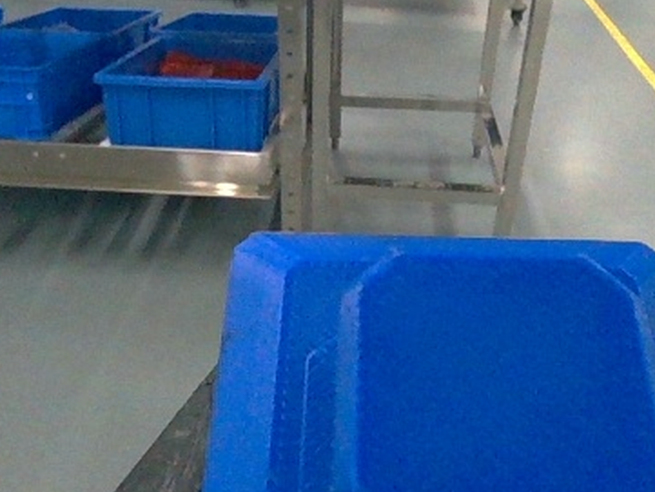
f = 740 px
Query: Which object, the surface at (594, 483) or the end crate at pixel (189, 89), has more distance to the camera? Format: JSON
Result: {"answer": "end crate at pixel (189, 89)"}
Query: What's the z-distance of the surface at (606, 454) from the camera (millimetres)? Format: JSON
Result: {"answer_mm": 63}
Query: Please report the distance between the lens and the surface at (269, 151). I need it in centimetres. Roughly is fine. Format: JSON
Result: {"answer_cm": 156}
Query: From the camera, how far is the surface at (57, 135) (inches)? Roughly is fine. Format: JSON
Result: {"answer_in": 64}
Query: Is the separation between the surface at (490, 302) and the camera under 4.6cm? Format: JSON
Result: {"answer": false}
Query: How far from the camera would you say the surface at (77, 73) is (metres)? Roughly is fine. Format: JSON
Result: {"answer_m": 1.78}
